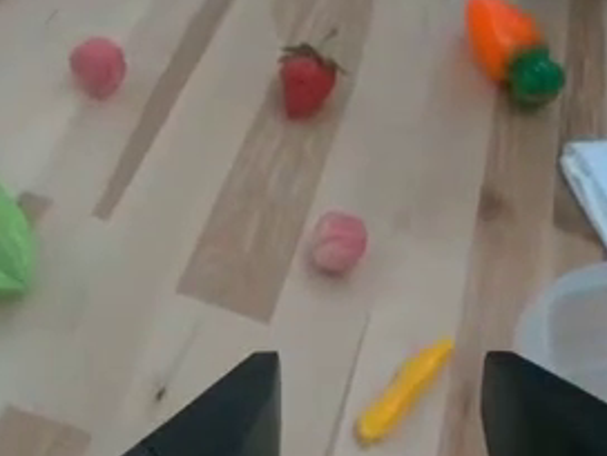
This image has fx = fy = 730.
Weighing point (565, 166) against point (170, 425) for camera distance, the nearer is point (170, 425).
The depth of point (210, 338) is 32.3 cm.
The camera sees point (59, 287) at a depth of 32.4 cm.
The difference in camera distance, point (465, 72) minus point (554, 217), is 6.3 cm.
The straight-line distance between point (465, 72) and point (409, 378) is 23.1 cm.
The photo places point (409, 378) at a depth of 32.1 cm.
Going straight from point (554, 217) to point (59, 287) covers 26.6 cm.
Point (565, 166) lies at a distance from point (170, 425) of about 38.9 cm.
